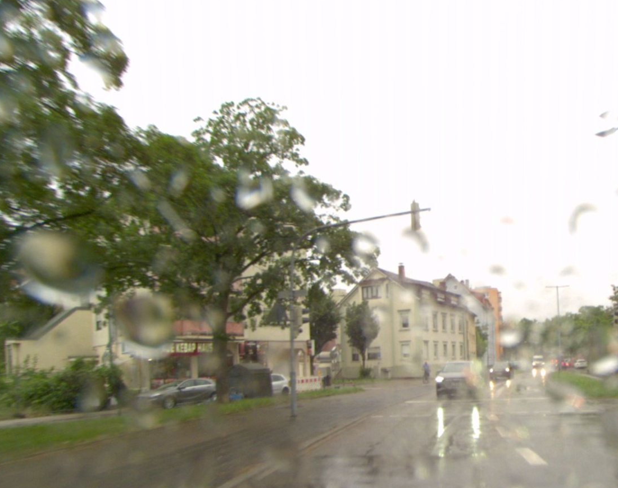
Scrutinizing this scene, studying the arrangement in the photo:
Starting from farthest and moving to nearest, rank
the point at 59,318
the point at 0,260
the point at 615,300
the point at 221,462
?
the point at 615,300 → the point at 59,318 → the point at 0,260 → the point at 221,462

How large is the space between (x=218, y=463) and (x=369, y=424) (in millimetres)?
5525

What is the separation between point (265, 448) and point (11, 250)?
7.46 m

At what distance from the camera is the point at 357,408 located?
17.5m

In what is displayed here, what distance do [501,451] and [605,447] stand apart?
1985 mm

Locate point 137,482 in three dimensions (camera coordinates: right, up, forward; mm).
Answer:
(-2349, -3360, 7401)

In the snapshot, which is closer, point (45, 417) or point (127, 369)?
point (45, 417)

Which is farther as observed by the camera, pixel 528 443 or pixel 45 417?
pixel 45 417

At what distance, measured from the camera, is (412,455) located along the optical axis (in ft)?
27.7

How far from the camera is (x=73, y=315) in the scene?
40114 mm

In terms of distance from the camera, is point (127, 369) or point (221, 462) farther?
point (127, 369)

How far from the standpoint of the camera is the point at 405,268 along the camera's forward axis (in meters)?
61.2

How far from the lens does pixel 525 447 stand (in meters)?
8.64

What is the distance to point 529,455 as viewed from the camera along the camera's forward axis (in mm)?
7771

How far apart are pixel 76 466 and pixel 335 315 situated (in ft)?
163

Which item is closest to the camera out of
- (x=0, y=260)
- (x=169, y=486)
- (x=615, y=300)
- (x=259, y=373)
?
(x=169, y=486)

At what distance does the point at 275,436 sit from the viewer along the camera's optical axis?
1139 centimetres

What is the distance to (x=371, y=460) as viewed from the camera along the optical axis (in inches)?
331

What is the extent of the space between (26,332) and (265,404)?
95.6ft

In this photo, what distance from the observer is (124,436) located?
38.8ft

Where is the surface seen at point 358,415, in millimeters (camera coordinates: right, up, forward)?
(1551, -5276, 15428)

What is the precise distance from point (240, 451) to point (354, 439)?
2427 mm

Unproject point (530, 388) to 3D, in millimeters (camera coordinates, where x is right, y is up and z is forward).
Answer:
(12577, -7916, 26256)
